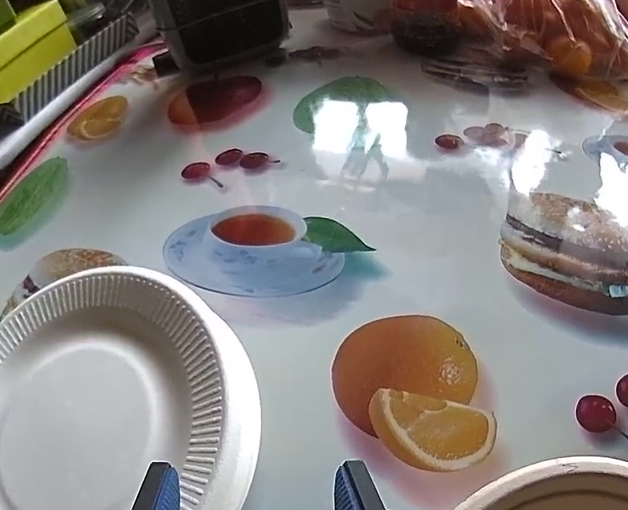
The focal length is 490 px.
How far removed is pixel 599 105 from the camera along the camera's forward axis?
33.9 cm

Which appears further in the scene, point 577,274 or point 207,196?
point 207,196

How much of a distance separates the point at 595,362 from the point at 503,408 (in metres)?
0.055

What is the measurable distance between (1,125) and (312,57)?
38.7 centimetres

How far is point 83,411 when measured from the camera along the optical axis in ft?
0.673

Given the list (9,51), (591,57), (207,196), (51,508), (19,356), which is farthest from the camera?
(9,51)

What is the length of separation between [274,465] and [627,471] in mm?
140

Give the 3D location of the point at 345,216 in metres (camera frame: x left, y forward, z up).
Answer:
(-0.018, 0.279, 0.022)

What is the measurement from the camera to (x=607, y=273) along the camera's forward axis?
23.0 centimetres

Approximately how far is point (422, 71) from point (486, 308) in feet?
0.802

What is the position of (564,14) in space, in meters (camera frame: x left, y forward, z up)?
(-0.218, 0.341, 0.216)

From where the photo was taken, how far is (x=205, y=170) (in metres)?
0.331

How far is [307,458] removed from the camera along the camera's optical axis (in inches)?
7.37

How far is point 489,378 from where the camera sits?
20.1cm

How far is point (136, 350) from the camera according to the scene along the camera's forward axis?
21.6cm

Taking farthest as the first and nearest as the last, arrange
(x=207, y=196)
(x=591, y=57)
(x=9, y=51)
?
1. (x=9, y=51)
2. (x=591, y=57)
3. (x=207, y=196)

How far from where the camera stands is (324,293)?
24.3 cm

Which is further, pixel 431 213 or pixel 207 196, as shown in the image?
pixel 207 196

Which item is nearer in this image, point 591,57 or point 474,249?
point 474,249

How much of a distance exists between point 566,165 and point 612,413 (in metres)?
0.172

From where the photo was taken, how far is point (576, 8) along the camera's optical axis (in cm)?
33.7

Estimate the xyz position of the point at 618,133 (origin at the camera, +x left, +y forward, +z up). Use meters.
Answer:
(-0.234, 0.312, 0.104)

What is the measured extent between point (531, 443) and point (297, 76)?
0.341 metres
